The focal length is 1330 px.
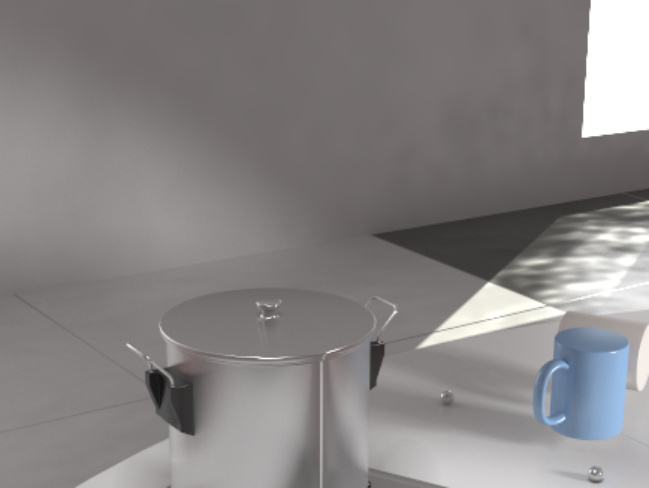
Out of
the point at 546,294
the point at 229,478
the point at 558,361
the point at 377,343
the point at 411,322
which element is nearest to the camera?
the point at 229,478

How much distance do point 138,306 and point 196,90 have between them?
0.85m

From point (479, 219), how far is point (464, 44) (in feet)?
2.53

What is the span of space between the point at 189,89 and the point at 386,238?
107cm

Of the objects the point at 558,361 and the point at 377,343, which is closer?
the point at 377,343

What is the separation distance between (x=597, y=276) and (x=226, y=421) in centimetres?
404

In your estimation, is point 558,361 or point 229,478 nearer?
point 229,478

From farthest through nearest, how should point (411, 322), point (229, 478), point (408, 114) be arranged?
point (408, 114), point (411, 322), point (229, 478)

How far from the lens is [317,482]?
115 cm

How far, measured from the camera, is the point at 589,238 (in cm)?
553

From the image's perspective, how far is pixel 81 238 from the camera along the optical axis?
4.85 m

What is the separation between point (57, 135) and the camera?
15.5 ft

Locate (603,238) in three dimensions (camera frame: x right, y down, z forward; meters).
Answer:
(1.18, -0.02, 5.53)

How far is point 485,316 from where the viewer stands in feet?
14.9

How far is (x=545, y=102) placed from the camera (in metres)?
5.92

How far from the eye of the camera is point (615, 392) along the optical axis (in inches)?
53.8

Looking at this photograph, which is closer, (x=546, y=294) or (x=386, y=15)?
(x=546, y=294)

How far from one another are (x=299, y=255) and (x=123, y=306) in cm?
86

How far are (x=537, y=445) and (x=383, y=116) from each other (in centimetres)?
410

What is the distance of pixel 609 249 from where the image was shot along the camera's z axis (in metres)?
5.37

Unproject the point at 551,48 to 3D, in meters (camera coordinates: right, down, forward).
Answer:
(1.01, -0.87, 5.86)

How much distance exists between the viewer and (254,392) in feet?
3.65

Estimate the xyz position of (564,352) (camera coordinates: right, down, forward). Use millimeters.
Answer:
(250, 113, 1367)
